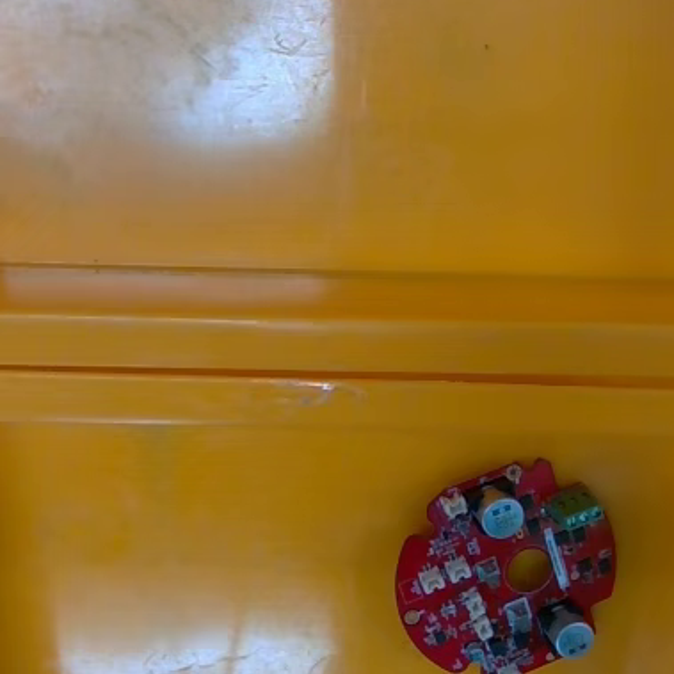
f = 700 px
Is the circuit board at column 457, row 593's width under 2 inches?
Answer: no
